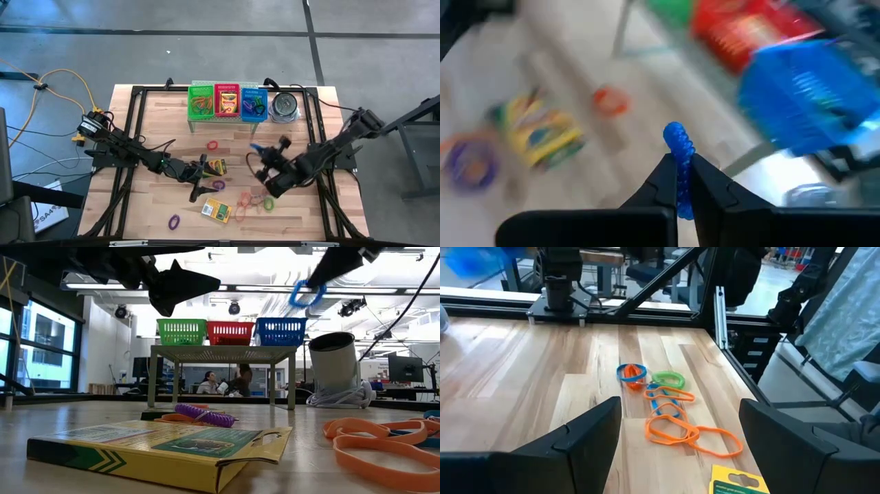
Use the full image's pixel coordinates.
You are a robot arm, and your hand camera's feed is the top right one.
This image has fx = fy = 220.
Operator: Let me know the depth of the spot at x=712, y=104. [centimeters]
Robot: 44.6 centimeters
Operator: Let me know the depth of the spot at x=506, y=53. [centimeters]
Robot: 35.2 centimeters
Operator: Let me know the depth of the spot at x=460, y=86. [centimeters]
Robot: 29.6 centimeters
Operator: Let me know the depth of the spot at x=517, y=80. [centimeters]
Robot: 33.1 centimeters
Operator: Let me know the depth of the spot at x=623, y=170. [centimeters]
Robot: 30.7 centimeters
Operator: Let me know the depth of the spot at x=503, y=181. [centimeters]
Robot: 25.1 centimeters
